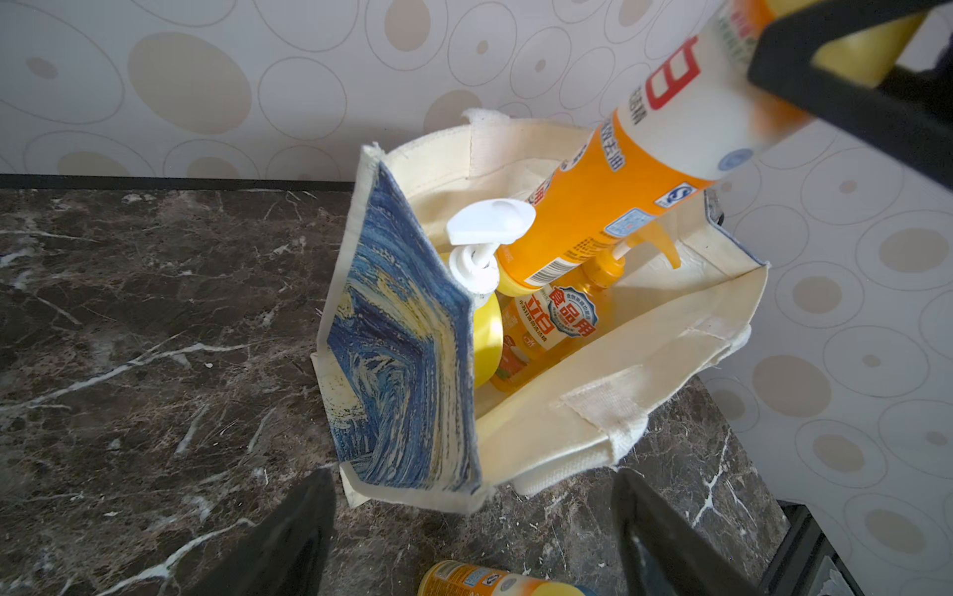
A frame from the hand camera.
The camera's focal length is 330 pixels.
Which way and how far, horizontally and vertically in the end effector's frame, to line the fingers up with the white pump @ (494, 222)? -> 1.1 cm to the right; 4.5 cm up.
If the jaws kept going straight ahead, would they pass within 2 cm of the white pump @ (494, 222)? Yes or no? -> No.
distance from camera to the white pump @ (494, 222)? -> 16.5 cm.
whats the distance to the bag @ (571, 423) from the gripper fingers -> 7.9 cm.
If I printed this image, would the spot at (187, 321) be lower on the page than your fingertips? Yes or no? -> No.
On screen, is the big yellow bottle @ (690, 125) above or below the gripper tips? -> Above.
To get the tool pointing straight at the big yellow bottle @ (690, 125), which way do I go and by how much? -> 8.4 cm to the right; 8.5 cm up.
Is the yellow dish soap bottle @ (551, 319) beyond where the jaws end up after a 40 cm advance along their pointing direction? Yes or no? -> No.
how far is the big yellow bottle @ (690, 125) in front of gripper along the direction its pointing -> 8.1 cm.
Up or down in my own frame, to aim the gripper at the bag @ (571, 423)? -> Down.
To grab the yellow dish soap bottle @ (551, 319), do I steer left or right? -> Right.
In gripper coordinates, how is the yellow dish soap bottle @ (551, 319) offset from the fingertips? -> 7.9 cm to the right; 8.2 cm down; 22.8 cm forward.
